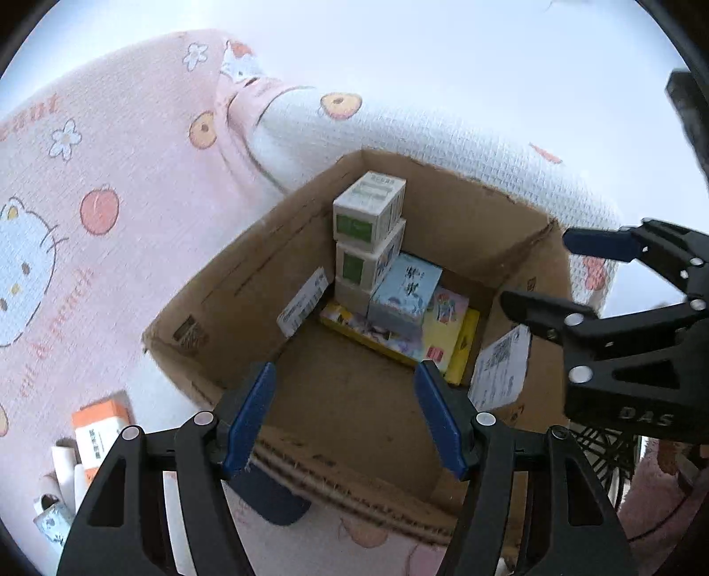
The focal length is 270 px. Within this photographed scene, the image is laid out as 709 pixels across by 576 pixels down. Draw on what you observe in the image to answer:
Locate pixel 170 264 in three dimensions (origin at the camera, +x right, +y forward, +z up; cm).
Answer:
(-26.8, 34.5, 4.6)

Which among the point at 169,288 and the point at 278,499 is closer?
the point at 278,499

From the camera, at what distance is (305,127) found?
0.295m

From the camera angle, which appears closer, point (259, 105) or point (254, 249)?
point (254, 249)

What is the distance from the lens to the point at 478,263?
12.38 inches

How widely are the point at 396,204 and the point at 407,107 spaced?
128mm

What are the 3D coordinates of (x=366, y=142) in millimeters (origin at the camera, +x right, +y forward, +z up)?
(21, 295, 186)

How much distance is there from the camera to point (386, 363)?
0.328 meters

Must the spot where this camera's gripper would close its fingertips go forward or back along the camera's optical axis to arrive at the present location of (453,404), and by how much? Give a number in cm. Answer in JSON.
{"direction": "back", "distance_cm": 5.0}

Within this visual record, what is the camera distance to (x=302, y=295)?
32.1 centimetres

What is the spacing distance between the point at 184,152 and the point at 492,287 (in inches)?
19.77

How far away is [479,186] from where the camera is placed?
253 mm

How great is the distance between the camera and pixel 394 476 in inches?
9.85

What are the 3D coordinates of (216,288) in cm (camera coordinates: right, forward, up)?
(-11.4, 21.6, 0.6)

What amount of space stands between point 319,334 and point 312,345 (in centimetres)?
1.8

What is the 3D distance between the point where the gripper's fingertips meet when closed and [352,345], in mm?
213

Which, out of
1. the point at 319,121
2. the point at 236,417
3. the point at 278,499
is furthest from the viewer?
the point at 319,121

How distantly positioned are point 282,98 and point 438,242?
0.281m

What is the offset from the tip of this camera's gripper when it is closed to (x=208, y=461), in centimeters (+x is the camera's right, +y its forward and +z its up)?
(-3.7, -7.5, -1.0)

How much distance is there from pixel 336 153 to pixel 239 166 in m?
0.171

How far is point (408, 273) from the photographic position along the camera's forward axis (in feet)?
1.116

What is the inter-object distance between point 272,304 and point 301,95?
0.268 m

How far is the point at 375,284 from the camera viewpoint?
0.321 metres

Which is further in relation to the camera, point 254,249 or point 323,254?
point 323,254

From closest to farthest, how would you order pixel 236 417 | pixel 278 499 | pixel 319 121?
pixel 236 417
pixel 278 499
pixel 319 121

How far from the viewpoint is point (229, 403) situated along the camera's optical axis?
0.080 metres

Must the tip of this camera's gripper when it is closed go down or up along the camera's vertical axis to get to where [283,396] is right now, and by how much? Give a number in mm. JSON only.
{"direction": "down", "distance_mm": 84}
